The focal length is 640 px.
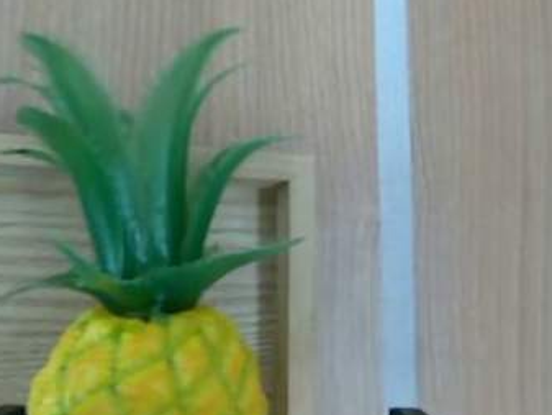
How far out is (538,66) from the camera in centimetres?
23.3

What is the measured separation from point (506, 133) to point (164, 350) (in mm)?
152

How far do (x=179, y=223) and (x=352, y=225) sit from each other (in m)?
0.080

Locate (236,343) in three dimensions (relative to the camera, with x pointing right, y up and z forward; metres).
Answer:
(-0.009, -0.031, 0.144)

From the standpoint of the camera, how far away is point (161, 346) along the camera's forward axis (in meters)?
0.134

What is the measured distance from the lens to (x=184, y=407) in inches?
5.13

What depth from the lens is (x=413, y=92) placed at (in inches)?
8.72

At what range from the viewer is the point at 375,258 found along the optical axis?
210 mm

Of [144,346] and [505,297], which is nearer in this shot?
[144,346]

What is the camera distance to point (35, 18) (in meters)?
0.198

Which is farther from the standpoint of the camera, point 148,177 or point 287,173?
point 287,173

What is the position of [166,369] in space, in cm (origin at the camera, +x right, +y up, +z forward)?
(-2.3, -3.4, 13.2)

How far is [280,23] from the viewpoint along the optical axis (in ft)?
0.705

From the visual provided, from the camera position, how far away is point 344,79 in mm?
217

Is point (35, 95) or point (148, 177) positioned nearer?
point (148, 177)

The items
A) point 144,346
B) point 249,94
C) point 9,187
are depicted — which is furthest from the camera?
point 249,94

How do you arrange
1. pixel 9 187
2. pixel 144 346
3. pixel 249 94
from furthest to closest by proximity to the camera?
pixel 249 94
pixel 9 187
pixel 144 346

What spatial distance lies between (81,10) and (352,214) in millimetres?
107

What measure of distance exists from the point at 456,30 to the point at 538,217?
0.237 feet

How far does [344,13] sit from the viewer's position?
220mm

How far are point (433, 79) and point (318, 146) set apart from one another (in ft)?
0.161

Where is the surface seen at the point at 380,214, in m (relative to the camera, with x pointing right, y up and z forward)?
(0.035, -0.002, 0.213)

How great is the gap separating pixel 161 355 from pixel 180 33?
11.4 cm
